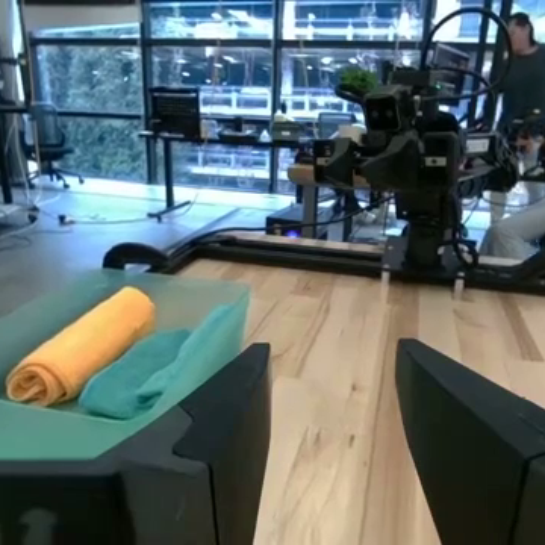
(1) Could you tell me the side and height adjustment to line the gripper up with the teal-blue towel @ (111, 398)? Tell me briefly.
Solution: 13.8 centimeters to the left and 14.9 centimeters down to line up with the teal-blue towel @ (111, 398).
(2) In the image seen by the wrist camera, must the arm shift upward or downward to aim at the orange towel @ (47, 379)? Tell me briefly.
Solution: Down from the camera's view.
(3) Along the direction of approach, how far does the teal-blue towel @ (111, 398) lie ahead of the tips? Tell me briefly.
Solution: 20.7 centimeters more.
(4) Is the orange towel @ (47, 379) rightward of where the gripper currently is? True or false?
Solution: false
